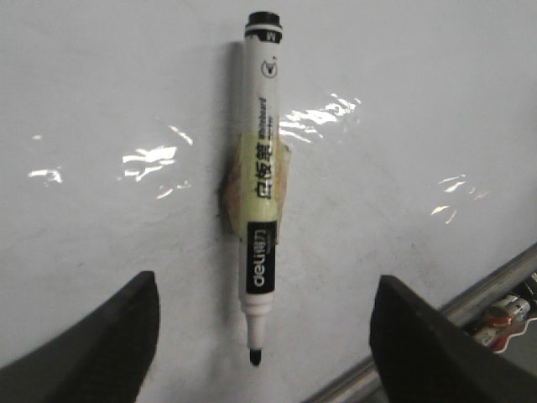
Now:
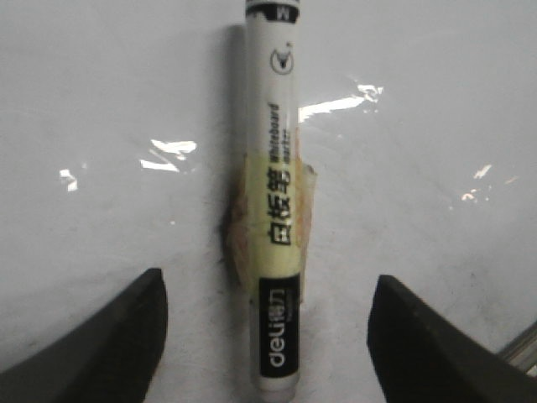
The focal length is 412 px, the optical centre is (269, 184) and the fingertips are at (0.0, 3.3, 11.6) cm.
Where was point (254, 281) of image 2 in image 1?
[243, 225]
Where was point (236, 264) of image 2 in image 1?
[229, 215]
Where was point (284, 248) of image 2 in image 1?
[266, 200]
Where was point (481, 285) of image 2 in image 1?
[420, 254]
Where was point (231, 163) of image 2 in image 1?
[228, 142]
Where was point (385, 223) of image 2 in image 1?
[343, 198]
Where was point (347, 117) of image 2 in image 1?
[317, 115]
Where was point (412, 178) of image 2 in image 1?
[365, 165]
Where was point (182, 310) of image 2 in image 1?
[188, 249]
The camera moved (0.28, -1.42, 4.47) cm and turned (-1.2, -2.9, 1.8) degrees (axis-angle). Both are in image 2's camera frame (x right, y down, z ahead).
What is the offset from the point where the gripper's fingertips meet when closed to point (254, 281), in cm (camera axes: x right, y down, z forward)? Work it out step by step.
Same point in image 1: (243, 225)
Lens distortion: small
Without the rotation = (243, 225) rotated by (1.2, 2.9, -1.8) degrees = (265, 217)
Parallax in y = 217 − 281 = -64 px
Pixels from centre = 217 − 184 = 33 px
Depth = (focal length × move down − pixels from centre × move ahead) / parallax = (412 × (-1.42) − 33 × 4.47) / (-64) = (-585.04 − 147.51) / (-64) = -732.55 / (-64) = 11.4 cm
Right of the camera = (x − centre x) × depth / focal length = (254 − 269) × 11.4 / 412 = -0.4 cm
Down from the camera = (y − centre y) × depth / focal length = (281 − 184) × 11.4 / 412 = 2.7 cm
Offset = (right, down, depth) − fingertips = (-0.4, 2.7, 11.4) − (0.0, 3.3, 11.6) = (-0.4, -0.6, -0.2) cm
Would closing now pinch that exact spot? yes
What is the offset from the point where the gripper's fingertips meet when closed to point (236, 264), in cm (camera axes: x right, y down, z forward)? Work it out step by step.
Same point in image 1: (229, 215)
Lens distortion: small
Without the rotation = (229, 215) rotated by (1.2, 2.9, -1.8) degrees = (251, 207)
Parallax in y = 207 − 264 = -57 px
Pixels from centre = 207 − 184 = 23 px
Depth = (focal length × move down − pixels from centre × move ahead) / parallax = (412 × (-1.42) − 23 × 4.47) / (-57) = (-585.04 − 102.81) / (-57) = -687.85 / (-57) = 12.1 cm
Right of the camera = (x − centre x) × depth / focal length = (236 − 269) × 12.1 / 412 = -1.0 cm
Down from the camera = (y − centre y) × depth / focal length = (264 − 184) × 12.1 / 412 = 2.3 cm
Offset = (right, down, depth) − fingertips = (-1.0, 2.3, 12.1) − (0.0, 3.3, 11.6) = (-1.0, -1.0, 0.5) cm
Would closing now pinch that exact spot? maybe
